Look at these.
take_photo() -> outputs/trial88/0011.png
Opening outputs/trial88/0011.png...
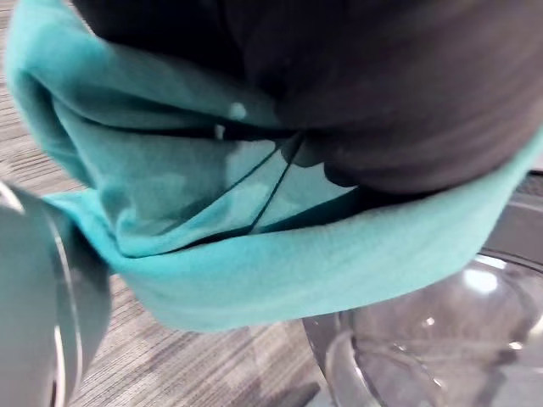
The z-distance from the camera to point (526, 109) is 58 millimeters.
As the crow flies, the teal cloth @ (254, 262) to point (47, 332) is 55 millimeters.
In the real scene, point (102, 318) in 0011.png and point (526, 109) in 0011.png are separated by 129 millimeters, point to point.
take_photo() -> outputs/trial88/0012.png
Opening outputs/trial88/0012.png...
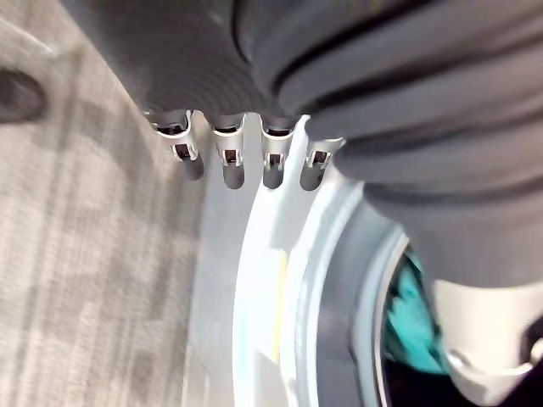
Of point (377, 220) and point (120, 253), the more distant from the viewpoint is point (120, 253).
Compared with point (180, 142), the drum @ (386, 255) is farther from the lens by 26 millimeters.
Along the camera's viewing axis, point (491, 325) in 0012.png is 105 millimeters out.
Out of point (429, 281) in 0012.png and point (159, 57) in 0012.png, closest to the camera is point (159, 57) in 0012.png.
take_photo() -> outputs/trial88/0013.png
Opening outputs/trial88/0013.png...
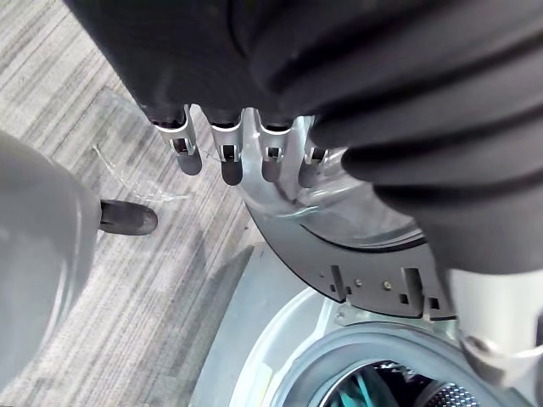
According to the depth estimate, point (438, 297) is 224 millimeters from the camera.
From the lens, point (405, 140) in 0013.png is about 63 millimeters away.
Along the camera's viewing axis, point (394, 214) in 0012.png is 88 millimeters out.
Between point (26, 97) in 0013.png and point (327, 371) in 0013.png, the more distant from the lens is point (26, 97) in 0013.png.
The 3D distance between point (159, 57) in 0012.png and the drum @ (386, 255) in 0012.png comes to 146 millimeters.
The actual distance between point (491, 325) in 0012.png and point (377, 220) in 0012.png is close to 68 millimeters.
